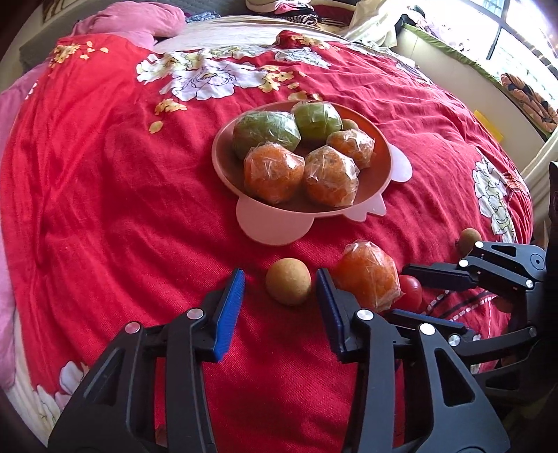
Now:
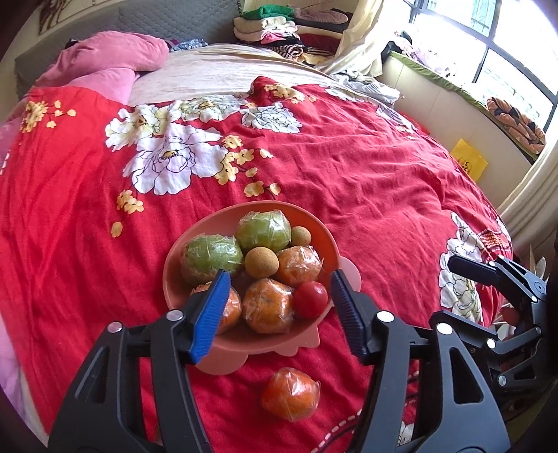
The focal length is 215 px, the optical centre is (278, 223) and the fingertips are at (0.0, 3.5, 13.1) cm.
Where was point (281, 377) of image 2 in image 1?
[361, 246]
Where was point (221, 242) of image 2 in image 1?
[279, 114]
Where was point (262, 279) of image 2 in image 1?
[322, 147]
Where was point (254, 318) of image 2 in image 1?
[318, 177]
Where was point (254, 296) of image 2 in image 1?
[317, 158]
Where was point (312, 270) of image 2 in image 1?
[367, 145]
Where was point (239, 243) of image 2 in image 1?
[295, 121]
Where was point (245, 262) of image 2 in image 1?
[301, 137]
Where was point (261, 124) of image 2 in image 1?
[294, 58]
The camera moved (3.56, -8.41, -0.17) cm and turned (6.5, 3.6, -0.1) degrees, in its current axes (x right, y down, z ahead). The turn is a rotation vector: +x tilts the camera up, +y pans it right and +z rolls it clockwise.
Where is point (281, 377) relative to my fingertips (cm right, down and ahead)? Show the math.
In image 1: (361, 246)
Lens distortion: too large to triangulate
Estimated depth ≈ 12.2 cm
Right of the camera ≈ 0.2 cm
Down from the camera ≈ 10.8 cm
From the fingertips = (right, down, depth) - fingertips = (0.2, 10.8, 12.2) - (0.0, 3.5, 13.1) = (0.2, 7.3, -0.9) cm
Between the fingers? no
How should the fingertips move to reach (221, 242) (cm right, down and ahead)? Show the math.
In image 1: (279, 114)
Lens distortion: too large to triangulate
Estimated depth ≈ 16.5 cm
Right of the camera = (x - centre x) · depth / focal length = (221 - 278) · 16.5 / 215 = -4.4 cm
Down from the camera = (y - centre y) · depth / focal length = (242 - 223) · 16.5 / 215 = 1.5 cm
From the fingertips = (right, down, depth) - fingertips = (-4.4, 1.5, 16.5) - (0.0, 3.5, 13.1) = (-4.4, -2.0, 3.4) cm
Between the fingers? no
